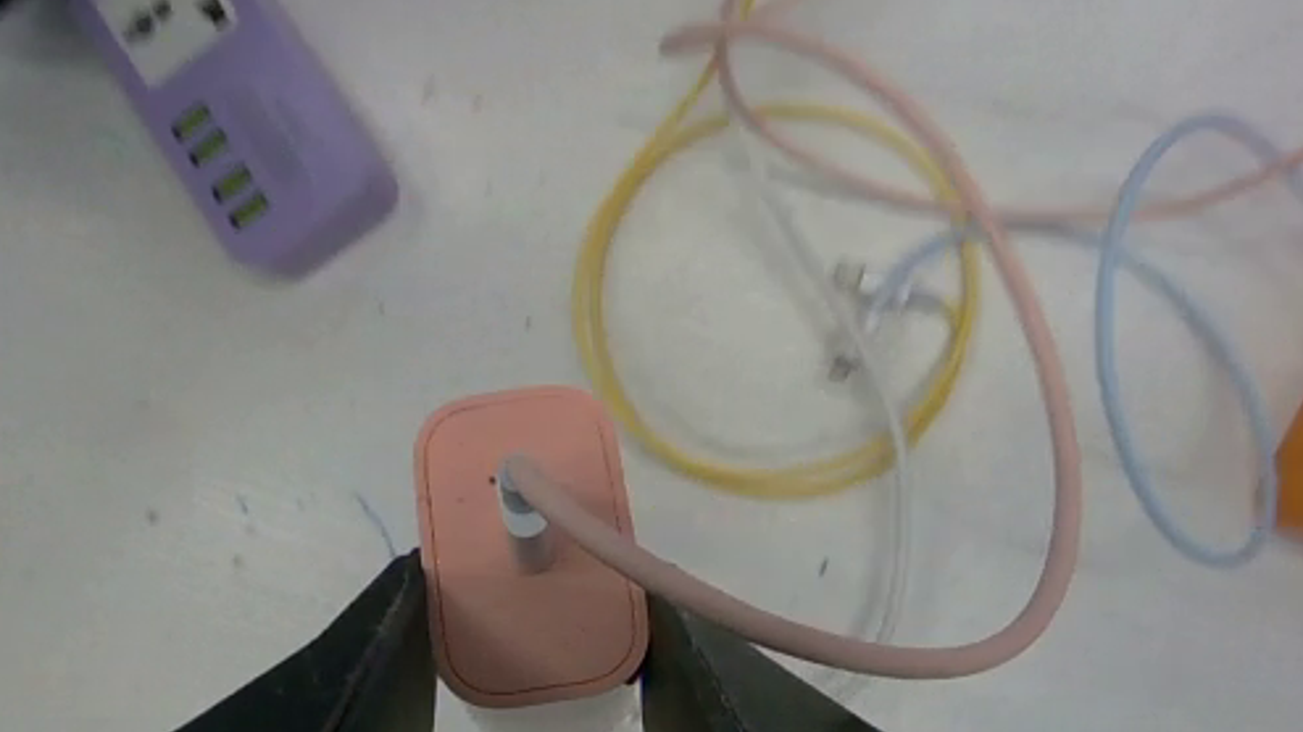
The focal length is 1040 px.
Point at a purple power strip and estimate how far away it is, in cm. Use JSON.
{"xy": [285, 177], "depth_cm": 28.8}
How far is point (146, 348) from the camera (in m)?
0.33
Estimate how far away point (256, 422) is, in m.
0.33
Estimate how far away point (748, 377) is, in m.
0.30
